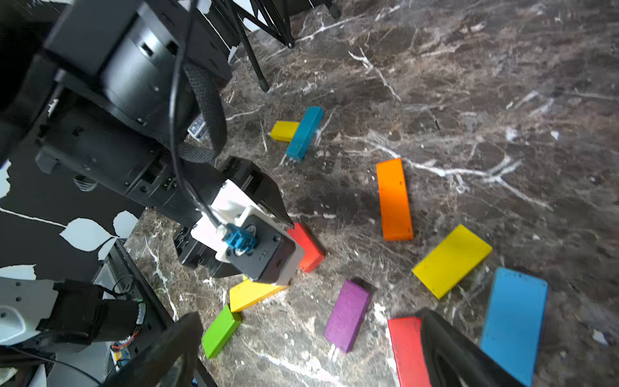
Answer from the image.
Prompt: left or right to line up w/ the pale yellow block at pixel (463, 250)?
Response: Going by the photo, right.

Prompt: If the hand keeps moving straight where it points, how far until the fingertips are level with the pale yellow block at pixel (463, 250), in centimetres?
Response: Roughly 9.1 centimetres.

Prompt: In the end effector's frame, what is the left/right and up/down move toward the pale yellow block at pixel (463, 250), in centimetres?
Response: It's 13.8 centimetres to the right and 3.6 centimetres down.

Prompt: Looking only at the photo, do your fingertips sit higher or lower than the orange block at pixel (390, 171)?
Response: The fingertips are lower in the photo.

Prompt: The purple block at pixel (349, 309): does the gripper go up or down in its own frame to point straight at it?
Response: To aim directly at the purple block at pixel (349, 309), the end effector must shift, in its own frame, down.

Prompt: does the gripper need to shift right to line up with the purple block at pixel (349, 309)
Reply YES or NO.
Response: YES

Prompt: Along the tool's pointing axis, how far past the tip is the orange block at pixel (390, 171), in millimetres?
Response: Looks like 182 millimetres.

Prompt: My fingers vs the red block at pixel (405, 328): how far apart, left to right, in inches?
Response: Probably 3.4 inches to the right.

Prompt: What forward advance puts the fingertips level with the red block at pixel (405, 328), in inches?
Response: Approximately 2.4 inches.

